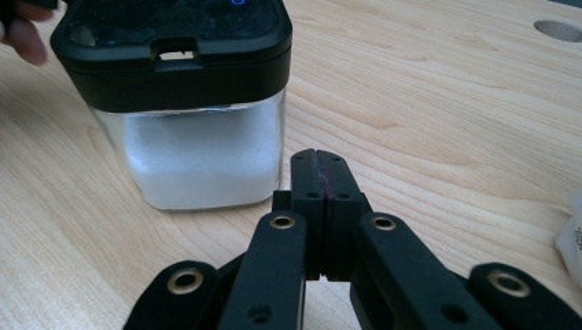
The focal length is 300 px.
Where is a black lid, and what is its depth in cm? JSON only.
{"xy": [114, 35], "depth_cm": 8.7}
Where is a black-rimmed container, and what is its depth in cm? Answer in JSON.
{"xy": [176, 65], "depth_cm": 8.8}
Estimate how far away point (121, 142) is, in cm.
11.0
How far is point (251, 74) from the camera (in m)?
0.092
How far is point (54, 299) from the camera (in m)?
0.120
